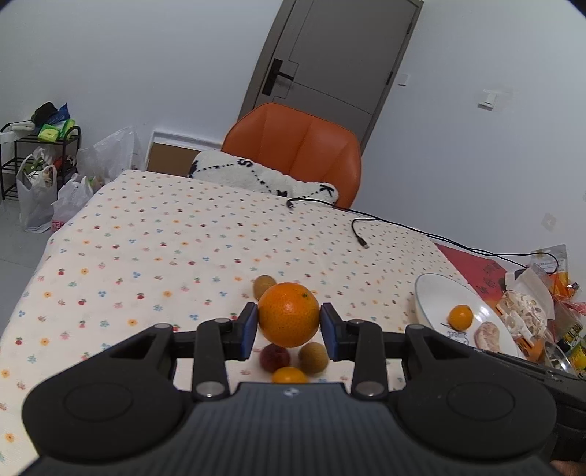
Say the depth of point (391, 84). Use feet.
5.0

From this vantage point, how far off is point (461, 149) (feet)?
3.4

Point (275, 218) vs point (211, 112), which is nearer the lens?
point (275, 218)

